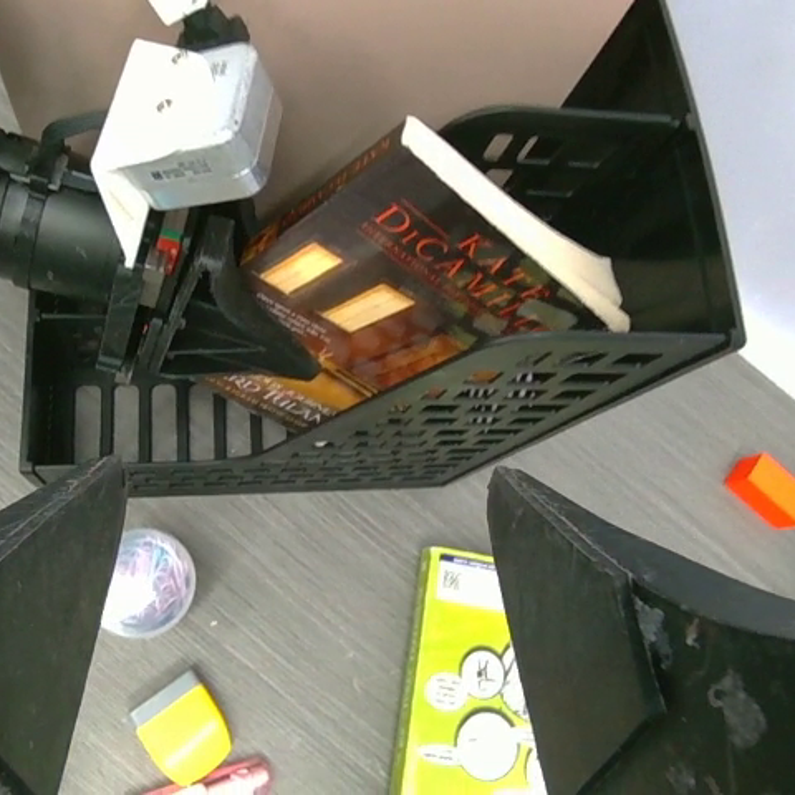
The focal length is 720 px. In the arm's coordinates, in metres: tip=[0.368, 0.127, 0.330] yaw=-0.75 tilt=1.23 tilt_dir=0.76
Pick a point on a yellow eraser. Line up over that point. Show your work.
Yellow eraser: at (181, 729)
Where the gripper would land: (214, 593)
Offset right in the picture ≈ -0.015 m
Offset up in the picture ≈ -0.076 m
Picture right, in the arm's axes = (cos(yaw), sin(yaw)) = (cos(-0.75), sin(-0.75)) = (0.732, -0.682)
Picture up, in the arm's axes = (-sin(yaw), cos(yaw)) = (0.682, 0.732)
Move = offset right · picture right + offset up · picture up = -0.015 · (0.732, -0.682) + (-0.076) · (0.682, 0.732) = (-0.063, -0.045) m
Target = tip + move = (0.368, 0.127) + (-0.063, -0.045) = (0.305, 0.082) m
Distance to move = √((-0.063)² + (-0.045)²) = 0.077 m
Already lined up (within 0.02 m)? 0.077 ≥ 0.02, so no
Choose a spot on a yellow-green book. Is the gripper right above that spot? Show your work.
Yellow-green book: at (464, 754)
Where the gripper would land: (214, 593)
Offset right in the picture ≈ 0.148 m
Offset up in the picture ≈ -0.090 m
Picture right, in the arm's axes = (cos(yaw), sin(yaw)) = (cos(-0.75), sin(-0.75)) = (0.732, -0.682)
Picture up, in the arm's axes = (-sin(yaw), cos(yaw)) = (0.682, 0.732)
Move = offset right · picture right + offset up · picture up = 0.148 · (0.732, -0.682) + (-0.090) · (0.682, 0.732) = (0.047, -0.167) m
Target = tip + move = (0.368, 0.127) + (0.047, -0.167) = (0.415, -0.040) m
Distance to move = √(0.047² + (-0.167)²) = 0.173 m
Lined up (within 0.02 m)? 0.173 ≥ 0.02, so no
